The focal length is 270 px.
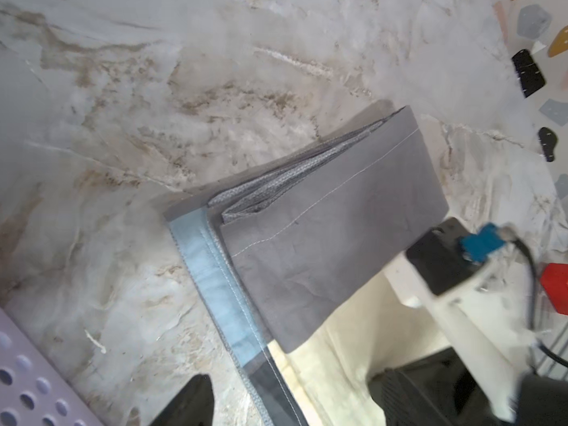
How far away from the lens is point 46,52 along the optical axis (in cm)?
17.2

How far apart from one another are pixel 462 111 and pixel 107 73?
0.32 metres

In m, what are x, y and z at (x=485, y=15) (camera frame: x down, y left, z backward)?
(-0.210, -0.230, -0.306)

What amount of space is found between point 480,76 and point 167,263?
36.3 centimetres

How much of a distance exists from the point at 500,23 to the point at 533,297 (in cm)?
33.8

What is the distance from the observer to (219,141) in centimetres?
20.0

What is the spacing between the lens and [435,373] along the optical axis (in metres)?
0.16

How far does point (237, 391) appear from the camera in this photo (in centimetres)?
19.3

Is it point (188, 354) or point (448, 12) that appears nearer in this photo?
point (188, 354)

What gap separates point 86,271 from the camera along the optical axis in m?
0.17

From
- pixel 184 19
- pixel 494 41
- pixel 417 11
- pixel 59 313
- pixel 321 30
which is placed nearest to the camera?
pixel 59 313

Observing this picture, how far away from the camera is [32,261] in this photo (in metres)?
0.16

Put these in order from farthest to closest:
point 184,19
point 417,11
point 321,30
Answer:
point 417,11 > point 321,30 > point 184,19

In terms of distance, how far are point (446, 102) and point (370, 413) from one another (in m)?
0.29

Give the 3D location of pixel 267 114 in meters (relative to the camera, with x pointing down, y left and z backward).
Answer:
(-0.070, 0.012, -0.213)

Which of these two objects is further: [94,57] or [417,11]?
[417,11]

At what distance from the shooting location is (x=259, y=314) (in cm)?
19.2

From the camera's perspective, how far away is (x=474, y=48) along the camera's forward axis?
296 millimetres

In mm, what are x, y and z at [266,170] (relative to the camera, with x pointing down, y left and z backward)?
(-30, 13, -209)

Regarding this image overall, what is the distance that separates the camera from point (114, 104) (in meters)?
0.18

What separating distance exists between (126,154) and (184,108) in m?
0.05

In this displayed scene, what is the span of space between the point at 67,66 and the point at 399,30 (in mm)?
269
